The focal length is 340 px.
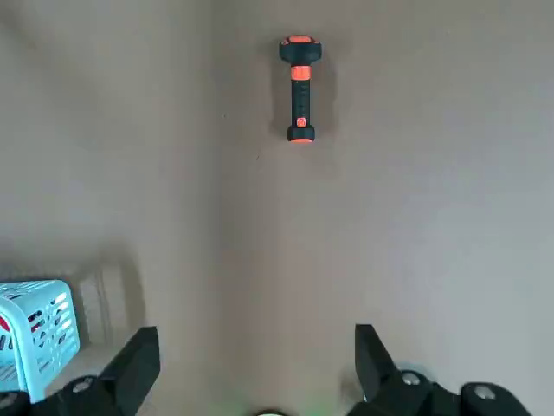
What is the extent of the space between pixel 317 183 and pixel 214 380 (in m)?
0.479

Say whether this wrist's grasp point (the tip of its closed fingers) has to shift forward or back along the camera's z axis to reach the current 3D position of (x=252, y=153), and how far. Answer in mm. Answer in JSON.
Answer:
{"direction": "forward", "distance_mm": 496}

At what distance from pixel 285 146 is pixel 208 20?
0.270 meters

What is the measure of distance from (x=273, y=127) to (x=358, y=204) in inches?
8.73

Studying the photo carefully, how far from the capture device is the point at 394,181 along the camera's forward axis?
2.130 ft

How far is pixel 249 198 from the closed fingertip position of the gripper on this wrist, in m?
0.516

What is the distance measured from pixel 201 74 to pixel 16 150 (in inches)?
15.68

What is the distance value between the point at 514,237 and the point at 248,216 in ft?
1.737

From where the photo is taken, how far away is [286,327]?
27.67 inches

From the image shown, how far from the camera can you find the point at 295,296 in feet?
2.271

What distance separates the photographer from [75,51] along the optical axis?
2.051 feet

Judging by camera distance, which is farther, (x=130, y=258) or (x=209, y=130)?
(x=130, y=258)

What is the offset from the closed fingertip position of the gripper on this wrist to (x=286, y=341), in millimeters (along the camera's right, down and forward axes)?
(27, 226, 552)

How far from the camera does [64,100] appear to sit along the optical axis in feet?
2.100

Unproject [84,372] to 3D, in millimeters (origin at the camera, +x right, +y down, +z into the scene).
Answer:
(-426, 358, 731)

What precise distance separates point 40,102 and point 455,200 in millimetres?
828

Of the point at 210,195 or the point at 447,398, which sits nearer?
the point at 447,398

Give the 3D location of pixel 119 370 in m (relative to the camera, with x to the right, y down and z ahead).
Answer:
(-0.052, 0.053, 0.110)

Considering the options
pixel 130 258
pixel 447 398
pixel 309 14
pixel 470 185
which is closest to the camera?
pixel 447 398

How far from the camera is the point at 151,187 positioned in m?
0.664

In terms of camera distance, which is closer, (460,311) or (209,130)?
(209,130)

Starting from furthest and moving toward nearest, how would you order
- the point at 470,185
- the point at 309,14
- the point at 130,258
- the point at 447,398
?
the point at 130,258 > the point at 470,185 > the point at 309,14 > the point at 447,398

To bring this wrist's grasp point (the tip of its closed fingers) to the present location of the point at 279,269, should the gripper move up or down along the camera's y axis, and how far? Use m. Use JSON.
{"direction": "down", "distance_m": 0.068}

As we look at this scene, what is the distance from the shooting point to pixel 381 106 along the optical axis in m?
0.627

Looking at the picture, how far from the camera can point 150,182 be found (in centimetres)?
66.2

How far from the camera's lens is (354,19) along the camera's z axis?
0.602 meters

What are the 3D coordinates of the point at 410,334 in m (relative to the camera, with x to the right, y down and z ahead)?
(0.278, 0.263, 0.699)
